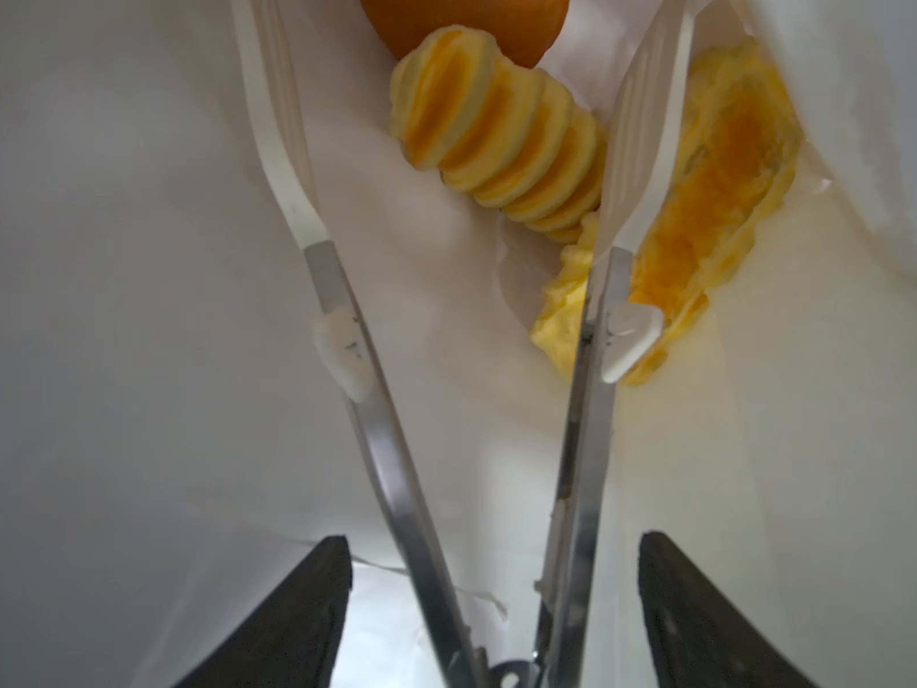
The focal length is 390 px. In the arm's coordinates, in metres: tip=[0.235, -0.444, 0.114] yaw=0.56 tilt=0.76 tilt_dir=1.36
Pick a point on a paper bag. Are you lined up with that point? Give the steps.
Paper bag: pixel (108, 298)
Where the gripper would land, going straight down: (362, 468)
Error right in the picture ~ -0.087 m
Error up in the picture ~ 0.066 m
Picture right, in the arm's axes = (cos(yaw), sin(yaw)) = (cos(0.56), sin(0.56)) = (0.847, 0.531)
Picture up, in the arm's axes = (-sin(yaw), cos(yaw)) = (-0.531, 0.847)
Move = error right * picture right + error up * picture up = -0.087 * (0.847, 0.531) + 0.066 * (-0.531, 0.847) = (-0.109, 0.010) m
Target = tip + move = (0.235, -0.444) + (-0.109, 0.010) = (0.126, -0.434) m
Distance to move = sqrt((-0.109)**2 + 0.010**2) = 0.109 m
Lined up (within 0.02 m)? 0.109 >= 0.02, so no
